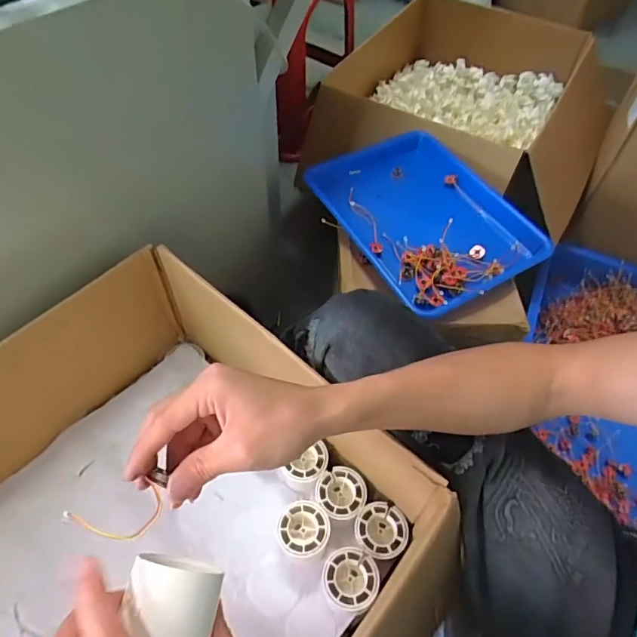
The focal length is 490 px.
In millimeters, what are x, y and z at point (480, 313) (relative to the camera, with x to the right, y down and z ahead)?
(225, -7, 676)

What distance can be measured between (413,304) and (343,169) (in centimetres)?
28.9

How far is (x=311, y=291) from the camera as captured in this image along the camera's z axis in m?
1.12

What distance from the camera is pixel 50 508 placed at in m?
0.56

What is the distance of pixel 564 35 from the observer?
129.7 centimetres

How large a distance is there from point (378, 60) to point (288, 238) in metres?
0.50

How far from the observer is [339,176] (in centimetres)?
79.7

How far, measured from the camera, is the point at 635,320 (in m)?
1.00

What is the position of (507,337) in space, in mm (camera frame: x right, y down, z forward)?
(260, 26, 668)

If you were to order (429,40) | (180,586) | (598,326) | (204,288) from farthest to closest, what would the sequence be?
1. (429,40)
2. (598,326)
3. (204,288)
4. (180,586)

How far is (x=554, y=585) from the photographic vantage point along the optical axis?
0.41 meters

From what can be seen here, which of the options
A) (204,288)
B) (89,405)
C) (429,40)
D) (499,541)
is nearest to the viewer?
(499,541)

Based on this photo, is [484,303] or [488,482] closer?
[488,482]

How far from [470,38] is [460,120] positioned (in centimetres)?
20.7

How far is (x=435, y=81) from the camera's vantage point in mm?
1233

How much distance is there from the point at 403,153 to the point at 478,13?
0.57 meters

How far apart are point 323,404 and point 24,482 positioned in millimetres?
446

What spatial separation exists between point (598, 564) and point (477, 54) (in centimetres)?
128.6

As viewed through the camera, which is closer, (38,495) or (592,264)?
(38,495)

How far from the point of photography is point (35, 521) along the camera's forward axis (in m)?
0.55

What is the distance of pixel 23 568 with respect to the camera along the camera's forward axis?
517mm

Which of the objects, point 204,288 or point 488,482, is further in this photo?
point 204,288

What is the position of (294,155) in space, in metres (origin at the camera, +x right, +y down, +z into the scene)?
(-0.066, -0.449, 1.339)
